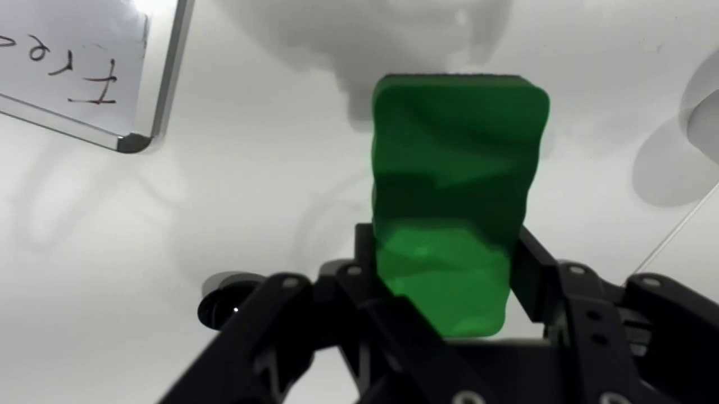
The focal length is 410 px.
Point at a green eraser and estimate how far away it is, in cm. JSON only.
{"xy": [458, 151], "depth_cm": 13.7}
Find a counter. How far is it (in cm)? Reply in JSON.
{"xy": [253, 196], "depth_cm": 31.8}
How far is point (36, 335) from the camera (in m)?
0.391
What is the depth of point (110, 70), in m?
0.263
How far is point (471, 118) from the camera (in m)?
0.133
